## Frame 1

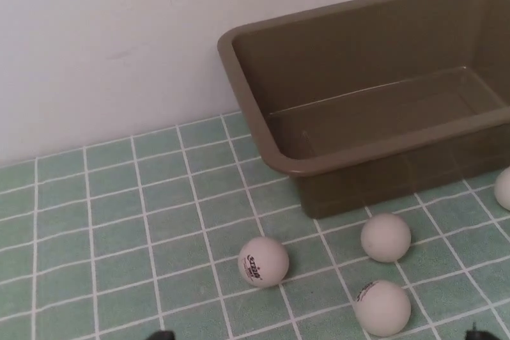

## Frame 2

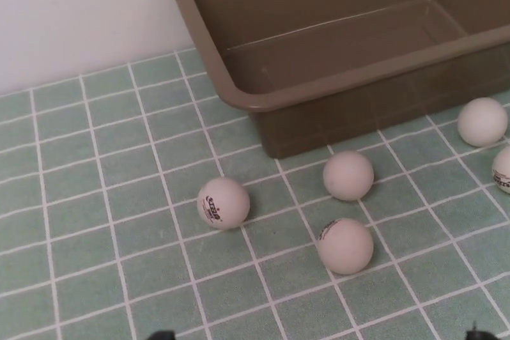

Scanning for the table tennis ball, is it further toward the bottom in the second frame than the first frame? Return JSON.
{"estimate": "no"}
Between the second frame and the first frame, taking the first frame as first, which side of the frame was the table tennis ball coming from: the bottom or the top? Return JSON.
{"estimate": "the bottom"}
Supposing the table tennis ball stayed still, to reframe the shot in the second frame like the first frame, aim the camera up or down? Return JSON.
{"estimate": "up"}
